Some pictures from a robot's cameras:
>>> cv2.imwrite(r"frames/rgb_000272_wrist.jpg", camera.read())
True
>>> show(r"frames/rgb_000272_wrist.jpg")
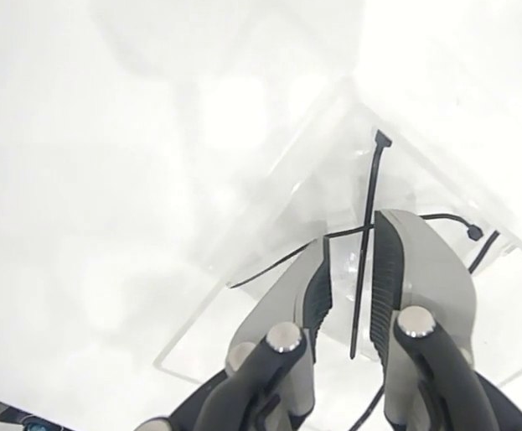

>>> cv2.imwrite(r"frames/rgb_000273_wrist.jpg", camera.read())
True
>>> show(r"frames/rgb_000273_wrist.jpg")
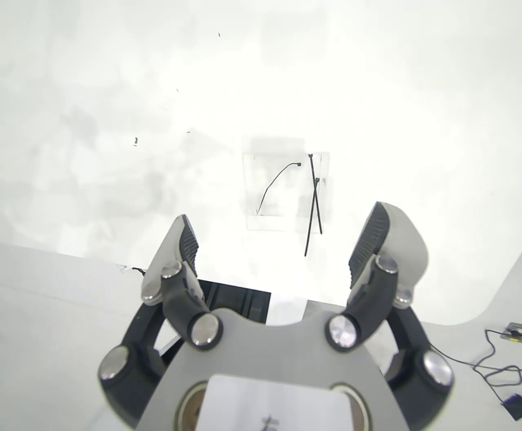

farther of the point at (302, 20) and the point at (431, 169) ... the point at (431, 169)
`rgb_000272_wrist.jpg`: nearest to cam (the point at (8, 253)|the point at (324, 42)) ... the point at (324, 42)
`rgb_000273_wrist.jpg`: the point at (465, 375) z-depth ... 1140 millimetres
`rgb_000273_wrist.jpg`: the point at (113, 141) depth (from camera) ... 249 millimetres
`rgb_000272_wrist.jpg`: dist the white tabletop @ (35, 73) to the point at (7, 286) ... 88 millimetres
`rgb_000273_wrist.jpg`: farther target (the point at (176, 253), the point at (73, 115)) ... the point at (73, 115)
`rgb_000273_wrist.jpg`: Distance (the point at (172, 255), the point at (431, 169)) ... 272 millimetres
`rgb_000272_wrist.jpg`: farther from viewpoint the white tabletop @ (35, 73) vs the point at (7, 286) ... the point at (7, 286)
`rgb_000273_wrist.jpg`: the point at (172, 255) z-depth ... 90 millimetres
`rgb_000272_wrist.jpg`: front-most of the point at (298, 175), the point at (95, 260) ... the point at (298, 175)
